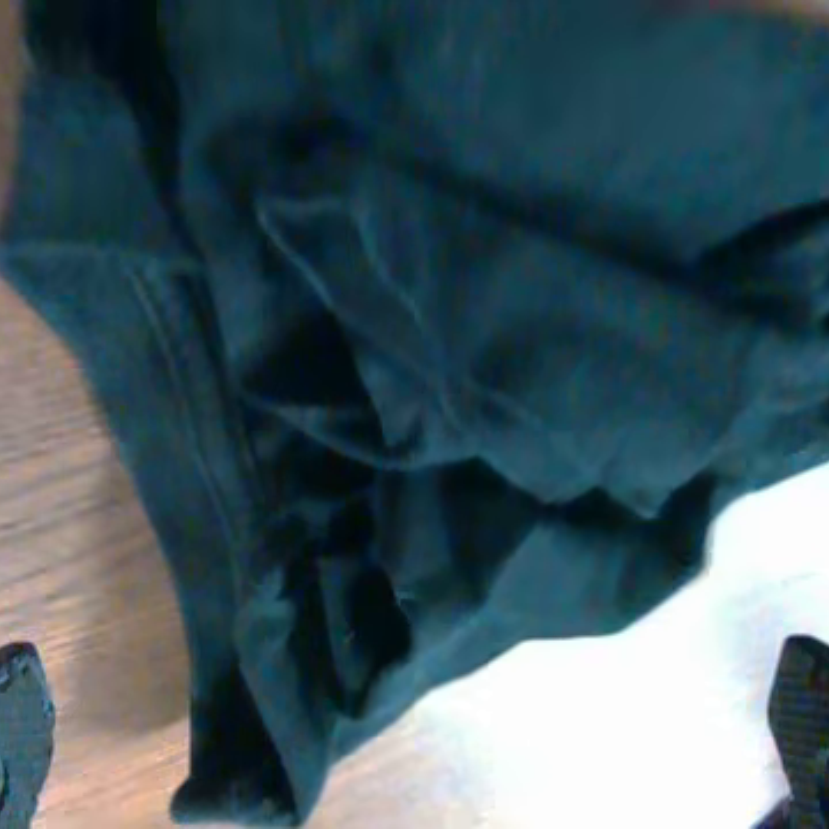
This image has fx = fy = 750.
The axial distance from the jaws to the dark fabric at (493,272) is 6.7 centimeters.
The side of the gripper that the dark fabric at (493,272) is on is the right.
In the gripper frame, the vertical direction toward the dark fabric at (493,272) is up.
